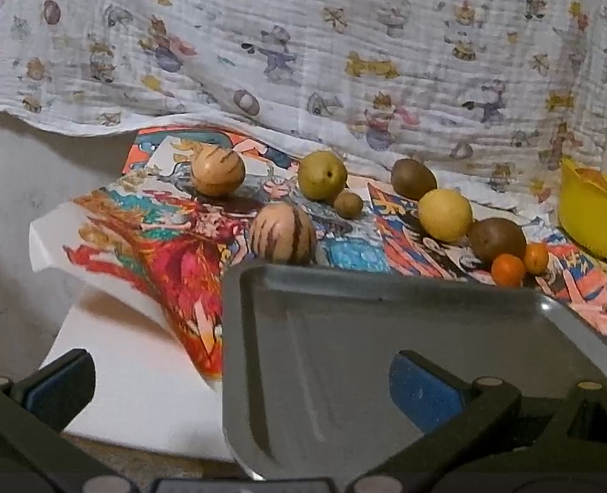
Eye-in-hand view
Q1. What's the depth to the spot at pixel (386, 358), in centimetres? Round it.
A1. 28

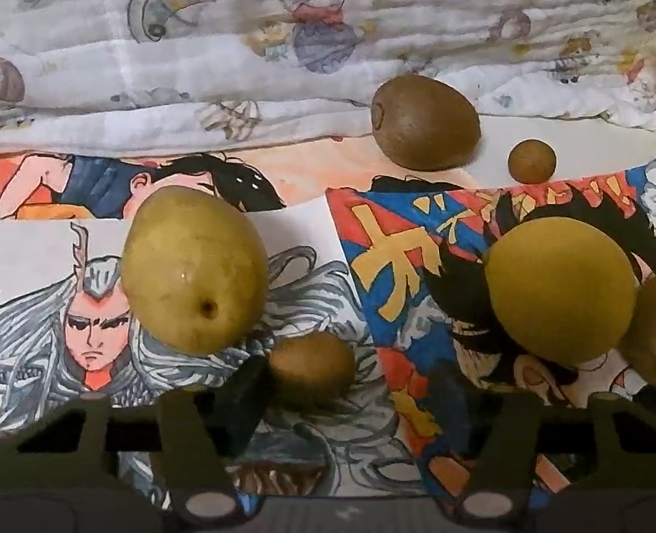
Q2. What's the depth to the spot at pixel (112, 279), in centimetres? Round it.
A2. 19

